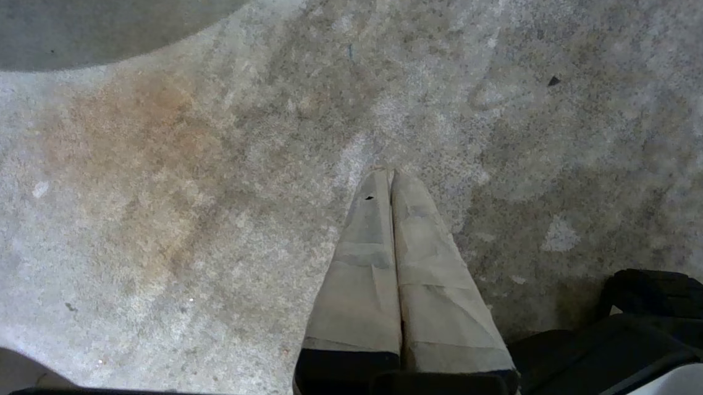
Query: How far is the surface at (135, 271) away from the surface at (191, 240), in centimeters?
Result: 9.5 cm
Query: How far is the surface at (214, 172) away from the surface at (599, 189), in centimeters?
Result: 49.6 cm
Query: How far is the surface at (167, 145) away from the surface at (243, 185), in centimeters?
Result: 11.1 cm
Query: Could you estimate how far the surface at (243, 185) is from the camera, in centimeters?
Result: 52.3 cm
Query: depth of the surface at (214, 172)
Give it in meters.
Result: 0.522 m
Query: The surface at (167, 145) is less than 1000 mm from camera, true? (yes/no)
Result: Yes
